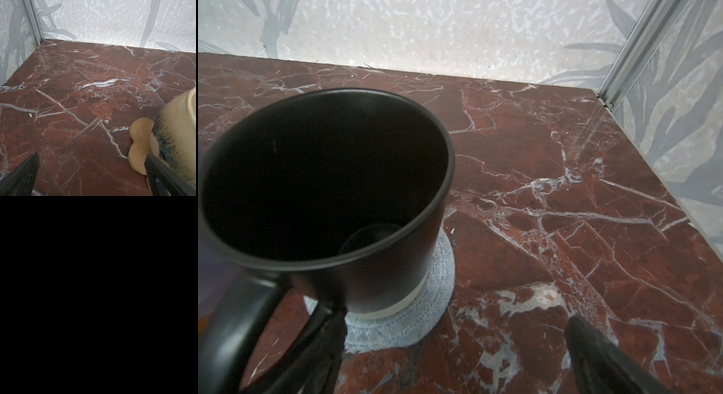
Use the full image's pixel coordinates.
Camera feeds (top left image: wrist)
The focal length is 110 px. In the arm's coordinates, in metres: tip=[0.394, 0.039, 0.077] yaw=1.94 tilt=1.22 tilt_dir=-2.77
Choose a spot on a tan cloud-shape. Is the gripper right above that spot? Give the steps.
Tan cloud-shape: at (138, 135)
Where the gripper would land: (90, 177)
Gap right in the image ≈ 0.076 m
Gap up in the image ≈ 0.049 m
Image right, in the arm's axes = (cos(yaw), sin(yaw)) = (cos(1.94), sin(1.94)) = (-0.361, 0.933)
Image up, in the arm's axes = (-sin(yaw), cos(yaw)) = (-0.933, -0.361)
Move = gap right × image right + gap up × image up = 0.076 × (-0.361, 0.933) + 0.049 × (-0.933, -0.361) = (-0.073, 0.053) m
Goal = tip + move = (0.394, 0.039) + (-0.073, 0.053) = (0.321, 0.092) m
Distance to move = √((-0.073)² + 0.053²) = 0.090 m
Lined up (within 0.02 m)? 0.090 ≥ 0.02, so no
